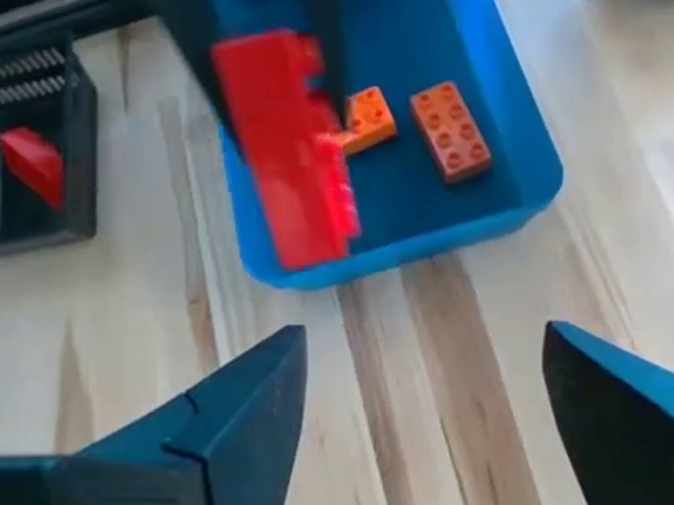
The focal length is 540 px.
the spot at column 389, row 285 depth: 14.0 in.
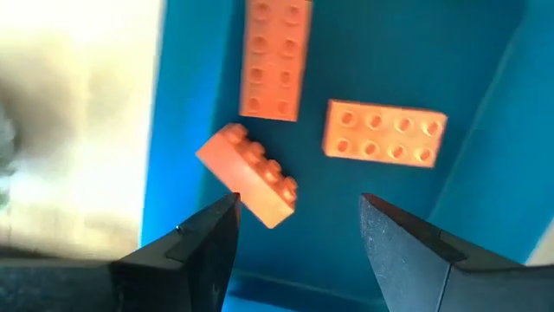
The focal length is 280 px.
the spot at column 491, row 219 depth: 7.2 in.
